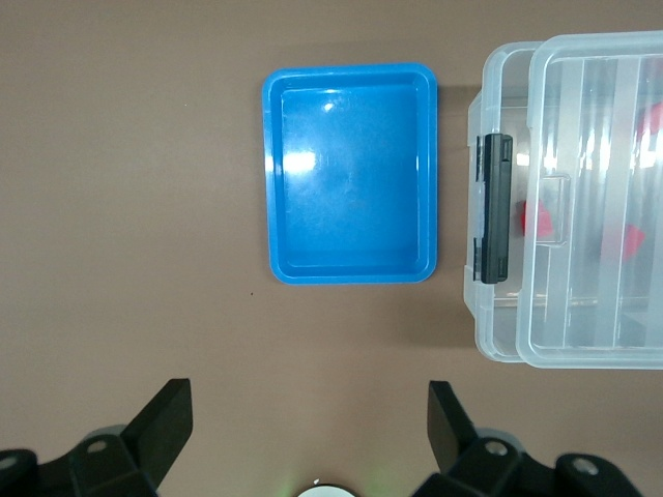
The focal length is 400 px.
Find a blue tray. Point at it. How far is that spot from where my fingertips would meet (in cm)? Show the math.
Where the fingertips would meet: at (309, 404), depth ≈ 16.4 cm
Blue tray: at (350, 132), depth ≈ 63.5 cm
Ahead = object depth - fingertip depth = 63.5 - 16.4 = 47.1 cm
Right of the fingertips ≈ 3.5 cm
Down from the fingertips ≈ -25.4 cm
Total distance = √(ahead² + right² + down²) = √(47.1² + 3.5² + (-25.4)²) = 53.6 cm
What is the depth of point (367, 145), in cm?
63.7
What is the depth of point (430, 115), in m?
0.604
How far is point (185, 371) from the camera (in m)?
0.702
